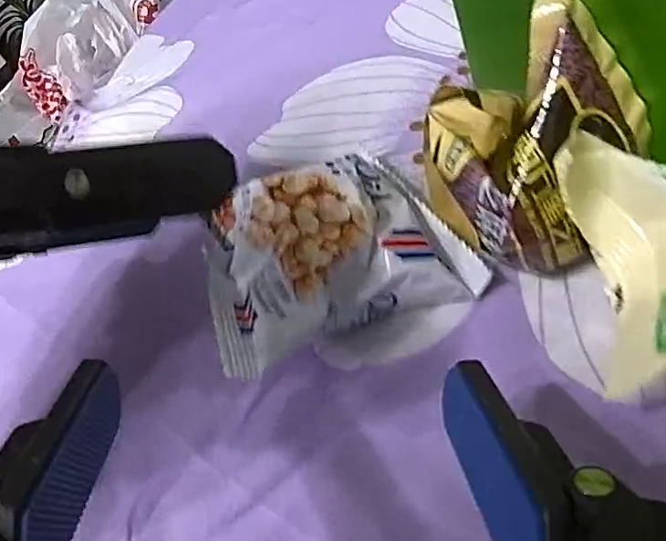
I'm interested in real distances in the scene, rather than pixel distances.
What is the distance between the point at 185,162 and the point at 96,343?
0.413 feet

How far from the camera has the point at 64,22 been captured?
24.91 inches

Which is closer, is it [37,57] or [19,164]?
[19,164]

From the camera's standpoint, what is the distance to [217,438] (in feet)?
0.550

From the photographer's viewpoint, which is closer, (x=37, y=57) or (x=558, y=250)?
(x=558, y=250)

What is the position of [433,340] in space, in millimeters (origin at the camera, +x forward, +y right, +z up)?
(165, 30, -21)

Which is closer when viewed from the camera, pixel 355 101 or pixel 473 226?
pixel 473 226

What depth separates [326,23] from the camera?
0.978 ft

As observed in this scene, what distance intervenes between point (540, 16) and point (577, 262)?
2.93 inches

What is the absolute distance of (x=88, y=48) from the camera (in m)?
0.655

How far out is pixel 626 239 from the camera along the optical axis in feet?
0.400

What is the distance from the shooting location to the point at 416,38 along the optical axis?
261 millimetres

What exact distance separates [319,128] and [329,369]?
0.398 ft

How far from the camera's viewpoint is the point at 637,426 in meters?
0.125

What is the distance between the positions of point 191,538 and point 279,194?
0.105 metres

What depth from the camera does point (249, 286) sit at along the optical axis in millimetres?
153

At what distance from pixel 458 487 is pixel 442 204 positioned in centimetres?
8.6

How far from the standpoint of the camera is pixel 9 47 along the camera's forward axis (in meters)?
1.757

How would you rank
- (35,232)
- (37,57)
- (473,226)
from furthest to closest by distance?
(37,57) > (473,226) > (35,232)

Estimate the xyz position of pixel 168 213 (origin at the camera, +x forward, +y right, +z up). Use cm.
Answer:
(11.6, -3.5, 1.2)

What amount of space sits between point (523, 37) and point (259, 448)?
0.488 feet

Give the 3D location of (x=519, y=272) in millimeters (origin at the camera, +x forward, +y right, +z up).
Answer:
(169, 58, -1)

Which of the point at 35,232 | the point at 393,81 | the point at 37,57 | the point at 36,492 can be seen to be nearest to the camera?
the point at 36,492
